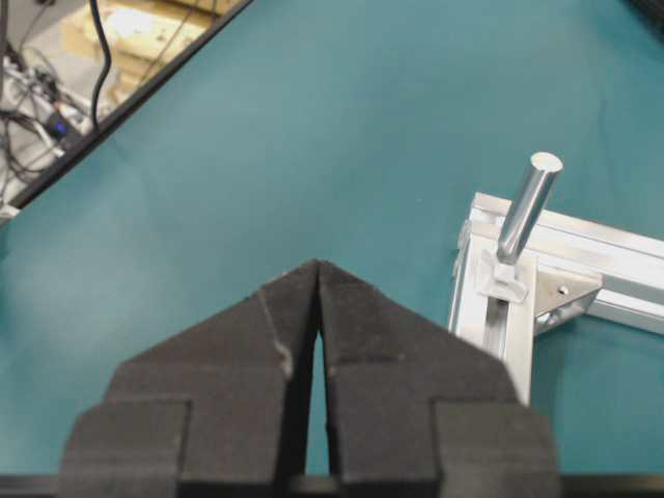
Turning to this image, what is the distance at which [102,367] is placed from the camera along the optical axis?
0.841 ft

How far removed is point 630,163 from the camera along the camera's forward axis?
0.39 meters

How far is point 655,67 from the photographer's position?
1.522 feet

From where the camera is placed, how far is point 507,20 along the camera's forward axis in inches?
18.91

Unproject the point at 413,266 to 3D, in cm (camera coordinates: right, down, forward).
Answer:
(3.9, 0.3, 31.1)

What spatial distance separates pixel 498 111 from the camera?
40.2 cm

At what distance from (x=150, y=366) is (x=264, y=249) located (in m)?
0.22

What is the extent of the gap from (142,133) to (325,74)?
4.68 inches

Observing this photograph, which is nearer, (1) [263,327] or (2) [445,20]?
(1) [263,327]

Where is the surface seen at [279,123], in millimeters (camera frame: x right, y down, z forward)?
(-26, -74, 368)

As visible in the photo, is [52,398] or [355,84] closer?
[52,398]

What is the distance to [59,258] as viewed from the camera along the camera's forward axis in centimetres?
28.7

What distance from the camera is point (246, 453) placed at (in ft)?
0.23

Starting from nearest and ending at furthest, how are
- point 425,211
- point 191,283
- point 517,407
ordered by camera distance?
point 517,407 < point 191,283 < point 425,211

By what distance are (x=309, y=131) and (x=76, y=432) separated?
30.8 cm

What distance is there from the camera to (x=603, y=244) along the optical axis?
0.981 feet

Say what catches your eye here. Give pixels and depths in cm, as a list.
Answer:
- corner pin [528, 208]: 24.7 cm

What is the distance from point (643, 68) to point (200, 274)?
13.66 inches
